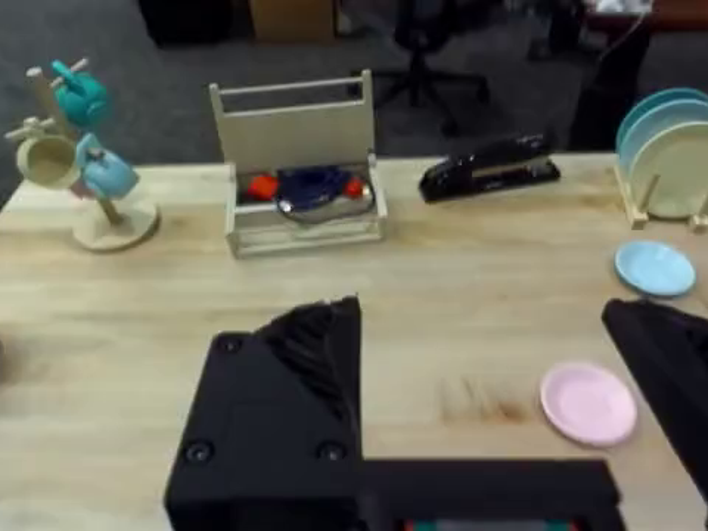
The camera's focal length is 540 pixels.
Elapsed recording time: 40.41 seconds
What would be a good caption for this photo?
A robot gripper over a wooden table with toy dishes, a mug tree, an open box and a stapler.
Would the pink plate at (589, 403) make it through a 4 centimeters-wide passage? (Y/N)
N
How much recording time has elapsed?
The elapsed recording time is 40.41 seconds.
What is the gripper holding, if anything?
Nothing that can be seen
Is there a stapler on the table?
Yes, a black one
